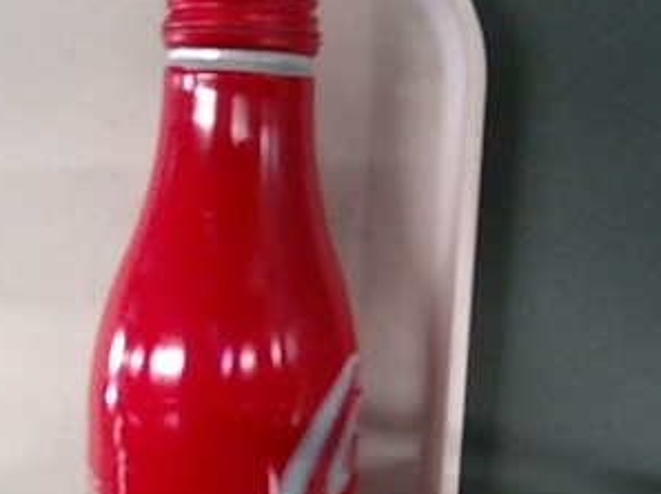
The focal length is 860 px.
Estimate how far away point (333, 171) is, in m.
0.18
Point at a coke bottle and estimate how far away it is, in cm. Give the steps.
Pixel: (222, 444)
Opposite edges: (94, 359), (358, 359)
Size in pixels = 358 - 94 = 264 px
Real size ~ 4.8 cm
Distance from the camera = focal length * real size / size in pixels = 860 * 4.8 / 264 = 15.6 cm
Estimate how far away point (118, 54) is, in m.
0.19
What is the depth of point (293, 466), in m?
0.15
